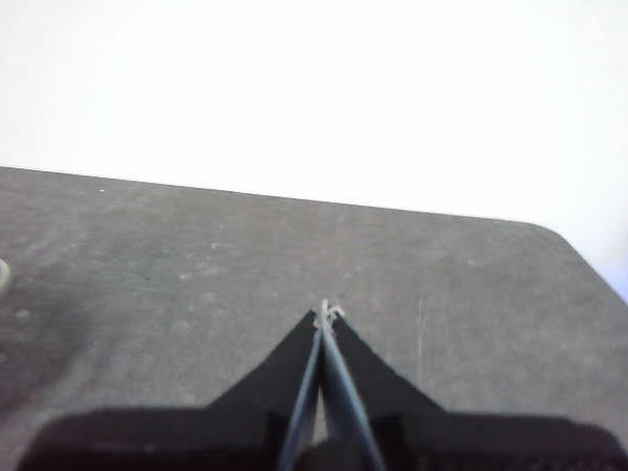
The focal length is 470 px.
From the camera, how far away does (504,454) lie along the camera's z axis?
0.053 meters

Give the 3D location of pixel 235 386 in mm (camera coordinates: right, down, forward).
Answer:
(-14, 28, 87)

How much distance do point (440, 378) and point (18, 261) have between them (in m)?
0.480

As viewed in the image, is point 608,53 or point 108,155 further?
point 108,155

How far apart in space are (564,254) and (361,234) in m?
0.314

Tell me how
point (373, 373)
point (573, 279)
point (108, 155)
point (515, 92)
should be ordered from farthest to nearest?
point (108, 155)
point (515, 92)
point (573, 279)
point (373, 373)

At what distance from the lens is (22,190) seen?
2.345 feet

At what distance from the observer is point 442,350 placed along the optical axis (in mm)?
480

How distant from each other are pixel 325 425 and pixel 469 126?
1.737ft

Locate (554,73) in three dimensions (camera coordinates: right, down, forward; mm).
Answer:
(355, -240, 681)

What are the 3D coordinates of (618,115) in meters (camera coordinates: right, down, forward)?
(0.465, -0.184, 0.704)

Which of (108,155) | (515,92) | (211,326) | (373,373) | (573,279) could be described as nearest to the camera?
(373,373)

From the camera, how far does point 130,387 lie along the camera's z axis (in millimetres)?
398

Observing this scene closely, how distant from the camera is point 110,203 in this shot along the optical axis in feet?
2.321

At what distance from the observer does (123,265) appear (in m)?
0.563

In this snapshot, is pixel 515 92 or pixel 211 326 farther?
pixel 515 92

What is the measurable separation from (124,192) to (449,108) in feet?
1.725

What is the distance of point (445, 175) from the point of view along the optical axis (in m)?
0.766

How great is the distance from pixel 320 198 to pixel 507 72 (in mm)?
346

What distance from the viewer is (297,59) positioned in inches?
27.30

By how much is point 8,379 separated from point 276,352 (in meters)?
0.390

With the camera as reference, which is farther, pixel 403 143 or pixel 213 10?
pixel 403 143

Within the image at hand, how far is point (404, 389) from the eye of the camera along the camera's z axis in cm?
8.8
